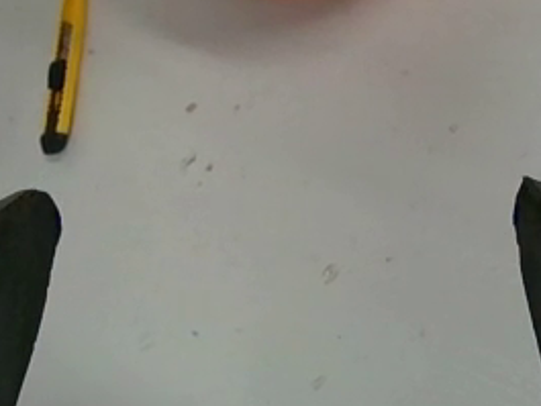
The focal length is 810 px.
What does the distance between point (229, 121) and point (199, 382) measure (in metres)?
0.120

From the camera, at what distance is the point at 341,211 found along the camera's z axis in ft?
1.189

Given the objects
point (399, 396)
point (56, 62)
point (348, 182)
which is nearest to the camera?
point (399, 396)

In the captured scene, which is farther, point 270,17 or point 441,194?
point 270,17

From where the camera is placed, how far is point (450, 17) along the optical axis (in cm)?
35.8

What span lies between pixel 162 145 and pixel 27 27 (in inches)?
4.51

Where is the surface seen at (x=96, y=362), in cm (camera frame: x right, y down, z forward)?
(-8.1, 7.3, 39.3)

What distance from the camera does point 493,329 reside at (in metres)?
0.331

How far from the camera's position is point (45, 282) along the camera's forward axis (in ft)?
0.494

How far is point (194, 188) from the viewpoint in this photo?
390mm

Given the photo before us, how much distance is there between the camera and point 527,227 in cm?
14.1

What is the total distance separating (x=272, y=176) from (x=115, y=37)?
12.0 centimetres

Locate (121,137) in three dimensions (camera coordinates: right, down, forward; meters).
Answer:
(-0.075, -0.034, 0.410)

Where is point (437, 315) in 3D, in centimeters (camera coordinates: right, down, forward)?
(7.0, 4.6, 34.0)

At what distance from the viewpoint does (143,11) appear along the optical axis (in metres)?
0.418

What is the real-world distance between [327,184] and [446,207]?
5.5 centimetres

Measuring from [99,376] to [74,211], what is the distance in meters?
0.081

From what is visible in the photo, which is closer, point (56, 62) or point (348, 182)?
point (348, 182)

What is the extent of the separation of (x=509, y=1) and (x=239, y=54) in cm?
13.1

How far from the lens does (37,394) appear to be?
0.401 metres

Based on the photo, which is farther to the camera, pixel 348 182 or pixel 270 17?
pixel 270 17

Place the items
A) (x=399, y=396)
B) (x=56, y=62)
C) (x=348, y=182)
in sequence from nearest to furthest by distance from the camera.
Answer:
(x=399, y=396) → (x=348, y=182) → (x=56, y=62)

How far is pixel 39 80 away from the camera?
0.434m
